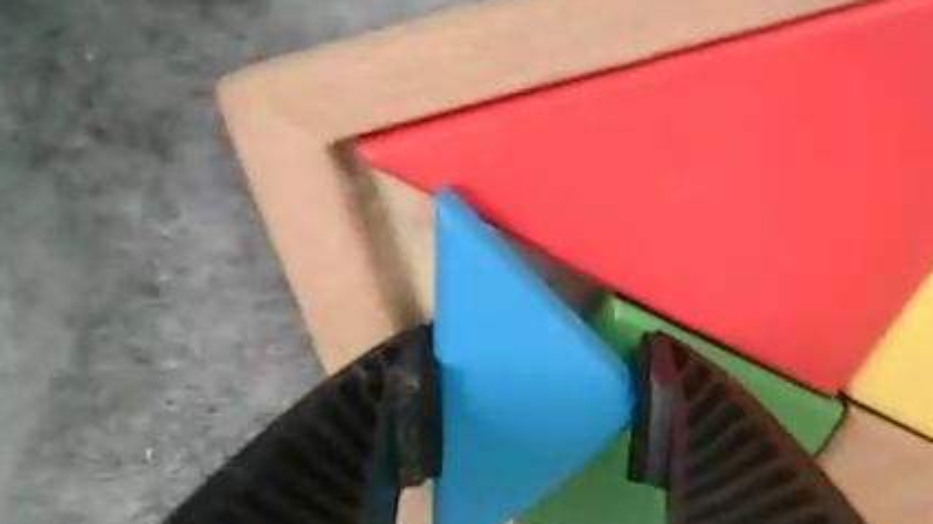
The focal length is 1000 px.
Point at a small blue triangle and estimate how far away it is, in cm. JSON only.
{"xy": [536, 392], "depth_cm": 11.5}
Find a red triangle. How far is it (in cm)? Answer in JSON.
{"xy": [772, 182], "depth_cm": 12.2}
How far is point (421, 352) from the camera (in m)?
0.114
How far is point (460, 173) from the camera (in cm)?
11.8
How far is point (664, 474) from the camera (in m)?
0.108
